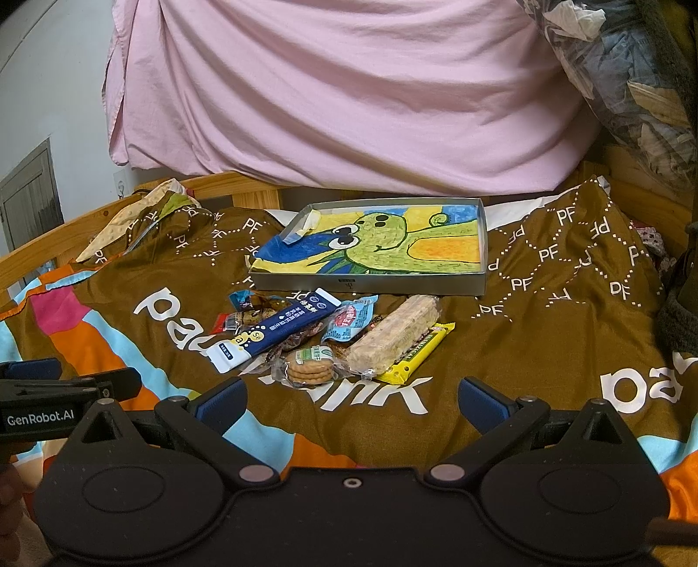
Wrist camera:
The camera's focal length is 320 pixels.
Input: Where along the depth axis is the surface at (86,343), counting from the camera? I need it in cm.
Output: 29.1
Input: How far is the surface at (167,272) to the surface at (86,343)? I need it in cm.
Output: 18.2
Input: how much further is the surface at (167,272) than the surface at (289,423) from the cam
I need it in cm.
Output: 20.0
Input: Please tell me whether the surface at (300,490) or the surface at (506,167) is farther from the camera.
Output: surface at (506,167)
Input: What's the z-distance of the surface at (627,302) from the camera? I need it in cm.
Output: 28.0
